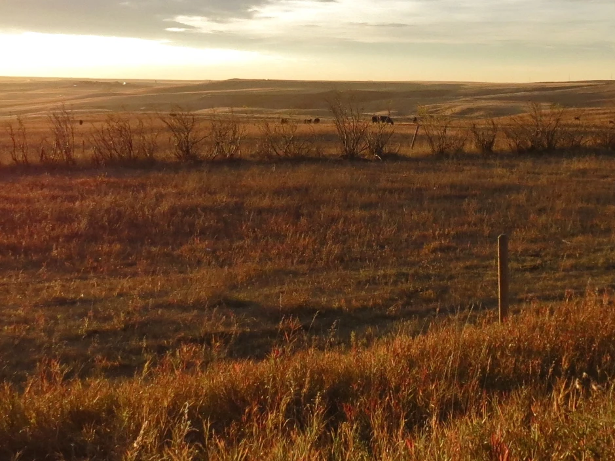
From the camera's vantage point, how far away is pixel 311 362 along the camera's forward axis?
8.09 m

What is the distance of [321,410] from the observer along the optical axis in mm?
6559

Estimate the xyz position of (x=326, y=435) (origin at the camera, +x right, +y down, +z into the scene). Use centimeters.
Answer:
(15, 144, 642)

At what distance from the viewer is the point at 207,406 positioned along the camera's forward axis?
7.20 m

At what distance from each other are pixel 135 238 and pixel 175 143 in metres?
14.4

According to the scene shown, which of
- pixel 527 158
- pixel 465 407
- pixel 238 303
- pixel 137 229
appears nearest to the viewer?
pixel 465 407

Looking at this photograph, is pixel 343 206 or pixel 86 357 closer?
pixel 86 357

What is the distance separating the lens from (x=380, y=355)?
8274 millimetres

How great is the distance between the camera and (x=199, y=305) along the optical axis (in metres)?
13.2

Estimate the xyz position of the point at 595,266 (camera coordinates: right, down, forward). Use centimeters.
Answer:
(497, 63, 1487)

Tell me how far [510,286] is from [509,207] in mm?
7633

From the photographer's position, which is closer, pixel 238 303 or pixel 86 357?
pixel 86 357

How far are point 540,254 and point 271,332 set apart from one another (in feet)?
21.6

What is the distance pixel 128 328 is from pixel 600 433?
8378 millimetres

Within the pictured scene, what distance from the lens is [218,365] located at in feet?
28.6

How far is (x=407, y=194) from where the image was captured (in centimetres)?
2315

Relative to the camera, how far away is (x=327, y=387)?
24.5 feet

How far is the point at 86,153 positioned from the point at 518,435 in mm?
28023

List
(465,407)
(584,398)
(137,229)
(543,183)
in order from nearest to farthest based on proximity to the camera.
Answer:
(584,398) < (465,407) < (137,229) < (543,183)

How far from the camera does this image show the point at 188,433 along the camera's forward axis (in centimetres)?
675

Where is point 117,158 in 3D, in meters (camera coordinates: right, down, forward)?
(-6.33, -2.49, 29.99)

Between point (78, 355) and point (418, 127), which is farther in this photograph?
point (418, 127)

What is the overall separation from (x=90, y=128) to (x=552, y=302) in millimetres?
41753
